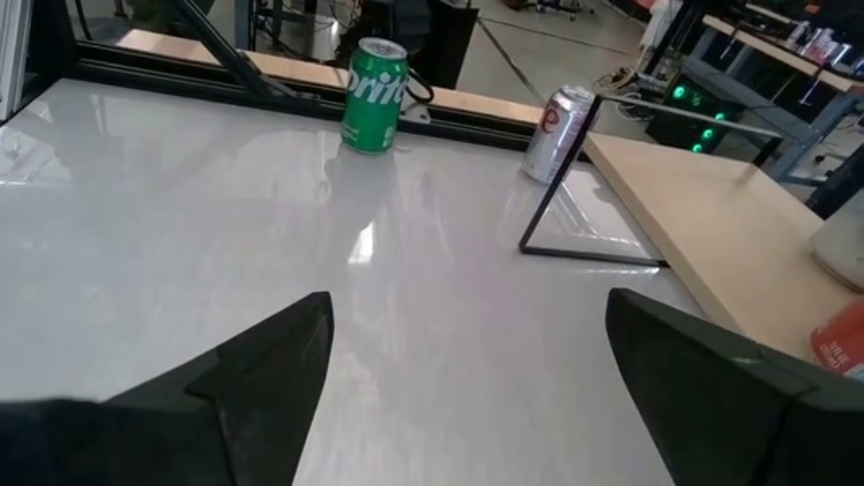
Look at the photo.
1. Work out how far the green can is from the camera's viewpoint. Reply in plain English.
From the lens, the green can is about 47.2 cm away.
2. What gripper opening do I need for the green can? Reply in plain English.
For the green can, the width is 6.0 cm.
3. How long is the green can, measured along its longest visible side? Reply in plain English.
Physically, the green can is about 13.2 cm in length.
